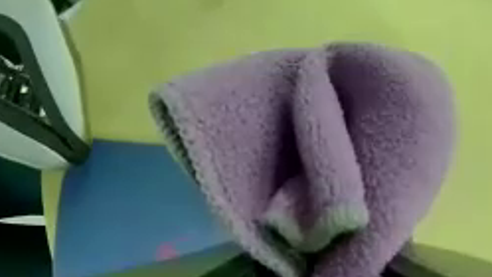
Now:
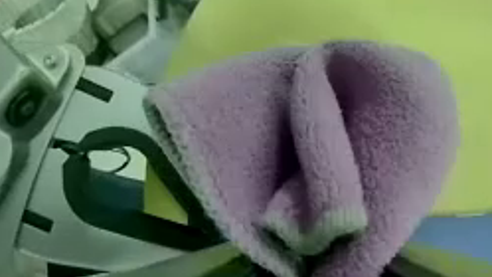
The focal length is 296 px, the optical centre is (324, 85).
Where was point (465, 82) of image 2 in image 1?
[335, 30]
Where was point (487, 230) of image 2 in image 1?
hidden
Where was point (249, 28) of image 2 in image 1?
out of view
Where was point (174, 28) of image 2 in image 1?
out of view
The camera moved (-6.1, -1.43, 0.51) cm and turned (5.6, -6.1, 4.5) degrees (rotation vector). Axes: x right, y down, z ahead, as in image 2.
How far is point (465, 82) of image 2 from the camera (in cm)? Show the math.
In image 1: (335, 30)
Lens distortion: too large to triangulate
Estimated depth ≈ 16.7 cm
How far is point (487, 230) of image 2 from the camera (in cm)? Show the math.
In image 1: hidden, so can't triangulate
Estimated depth ≈ 12.8 cm
